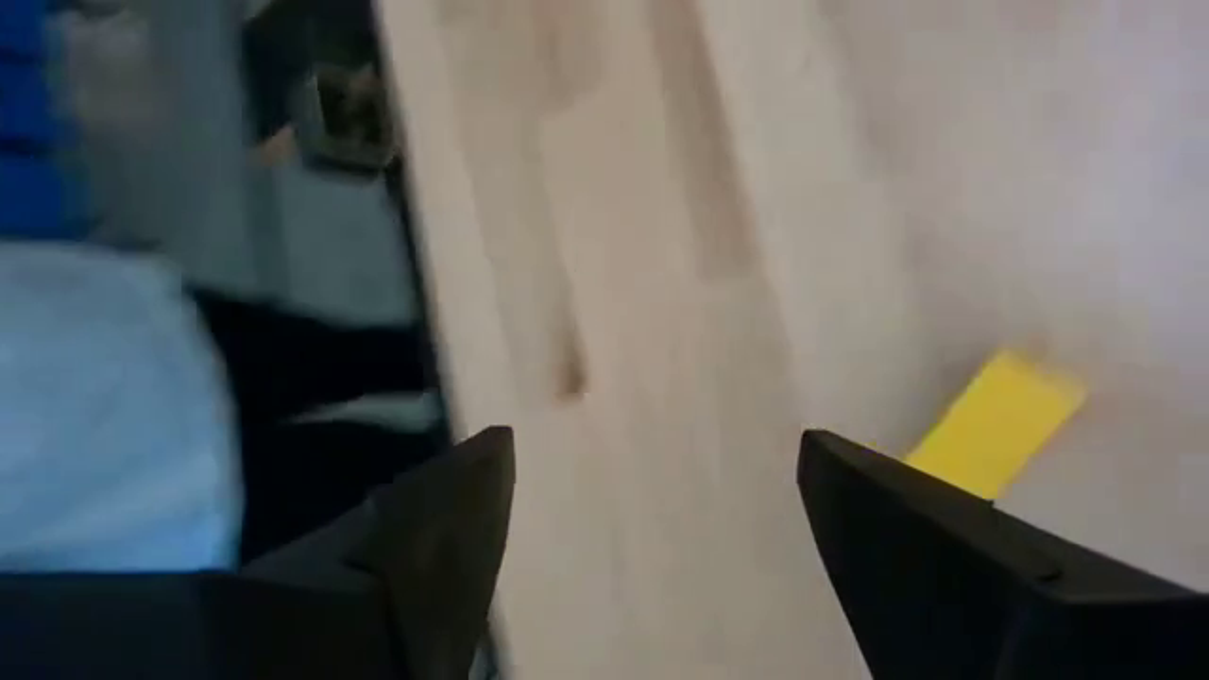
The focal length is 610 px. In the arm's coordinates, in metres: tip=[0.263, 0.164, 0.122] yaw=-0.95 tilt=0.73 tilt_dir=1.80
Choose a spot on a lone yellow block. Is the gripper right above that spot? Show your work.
Lone yellow block: at (998, 424)
Where the gripper would land: (872, 369)
Error right in the picture ≈ 0.038 m
Error up in the picture ≈ -0.012 m
Picture right, in the arm's axes = (cos(yaw), sin(yaw)) = (cos(-0.95), sin(-0.95)) = (0.582, -0.813)
Picture up, in the arm's axes = (-sin(yaw), cos(yaw)) = (0.813, 0.582)
Move = error right × picture right + error up × picture up = 0.038 × (0.582, -0.813) + (-0.012) × (0.813, 0.582) = (0.012, -0.038) m
Goal = tip + move = (0.263, 0.164) + (0.012, -0.038) = (0.275, 0.126) m
Distance to move = √(0.012² + (-0.038)²) = 0.040 m
Lined up (within 0.02 m)? 0.040 ≥ 0.02, so no
